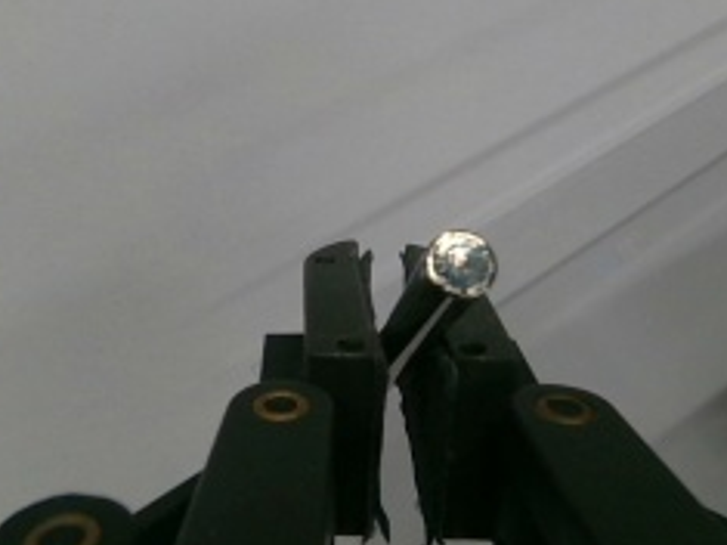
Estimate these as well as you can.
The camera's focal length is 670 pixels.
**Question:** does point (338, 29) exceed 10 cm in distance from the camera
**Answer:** yes

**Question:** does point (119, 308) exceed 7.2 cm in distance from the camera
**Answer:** yes

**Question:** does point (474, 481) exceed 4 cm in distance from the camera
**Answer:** yes

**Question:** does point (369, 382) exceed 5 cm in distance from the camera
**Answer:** yes

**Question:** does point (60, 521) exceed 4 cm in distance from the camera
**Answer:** yes

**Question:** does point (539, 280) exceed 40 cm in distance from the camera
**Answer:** no

